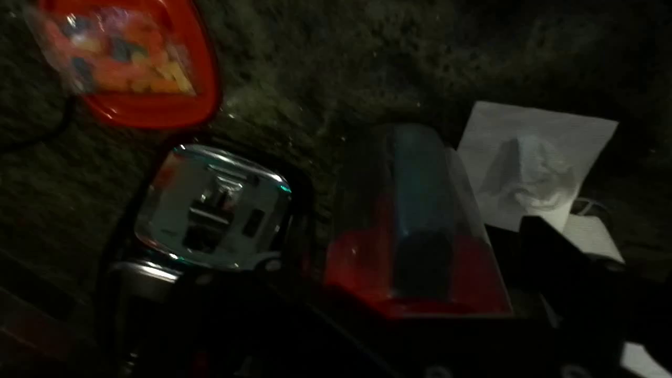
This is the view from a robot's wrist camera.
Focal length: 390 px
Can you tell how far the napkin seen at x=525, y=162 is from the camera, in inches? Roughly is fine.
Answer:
17 inches.
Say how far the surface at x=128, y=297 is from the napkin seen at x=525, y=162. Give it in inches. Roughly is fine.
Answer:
16 inches.
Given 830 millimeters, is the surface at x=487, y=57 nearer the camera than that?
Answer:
Yes.
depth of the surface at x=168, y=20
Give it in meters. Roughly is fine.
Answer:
0.36 meters.
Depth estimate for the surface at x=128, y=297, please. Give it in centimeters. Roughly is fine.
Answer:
34 centimeters.
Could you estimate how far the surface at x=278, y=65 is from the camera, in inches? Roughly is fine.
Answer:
15 inches.
